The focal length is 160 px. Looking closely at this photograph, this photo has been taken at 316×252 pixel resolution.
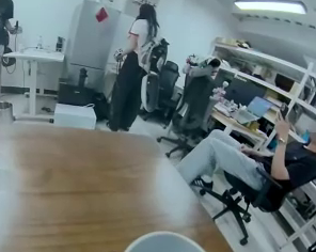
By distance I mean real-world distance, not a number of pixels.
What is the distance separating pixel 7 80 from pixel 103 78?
161.0 centimetres

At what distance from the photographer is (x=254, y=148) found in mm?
2263

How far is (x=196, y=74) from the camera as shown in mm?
1739

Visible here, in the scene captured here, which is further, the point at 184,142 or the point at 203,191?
the point at 184,142

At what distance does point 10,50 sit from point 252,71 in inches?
163.86

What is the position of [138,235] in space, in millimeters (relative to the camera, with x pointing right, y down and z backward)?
(-22, 148, -185)

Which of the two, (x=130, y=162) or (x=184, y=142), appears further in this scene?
(x=184, y=142)

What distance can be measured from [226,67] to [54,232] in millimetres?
3497

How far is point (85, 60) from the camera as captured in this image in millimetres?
2006

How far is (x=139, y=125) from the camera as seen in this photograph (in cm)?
262.3

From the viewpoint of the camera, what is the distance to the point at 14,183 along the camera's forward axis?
16.7 cm

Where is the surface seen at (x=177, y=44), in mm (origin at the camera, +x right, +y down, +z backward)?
(389, -1493, -2995)

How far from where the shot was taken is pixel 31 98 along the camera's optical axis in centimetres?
149.5

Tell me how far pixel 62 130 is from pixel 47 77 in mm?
2598

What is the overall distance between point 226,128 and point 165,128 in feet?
4.47

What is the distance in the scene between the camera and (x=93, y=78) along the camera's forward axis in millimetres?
2187

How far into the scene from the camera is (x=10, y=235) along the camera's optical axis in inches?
4.05

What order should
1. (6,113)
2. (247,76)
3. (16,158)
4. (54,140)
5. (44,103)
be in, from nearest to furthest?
(16,158) → (54,140) → (6,113) → (44,103) → (247,76)

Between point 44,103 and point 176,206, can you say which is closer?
point 176,206

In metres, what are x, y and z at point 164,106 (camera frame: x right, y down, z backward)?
(0.135, -0.378, -3.194)

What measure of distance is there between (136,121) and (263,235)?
239.6cm

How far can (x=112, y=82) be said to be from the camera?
255.9 cm

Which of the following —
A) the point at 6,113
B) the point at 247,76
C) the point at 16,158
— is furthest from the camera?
the point at 247,76
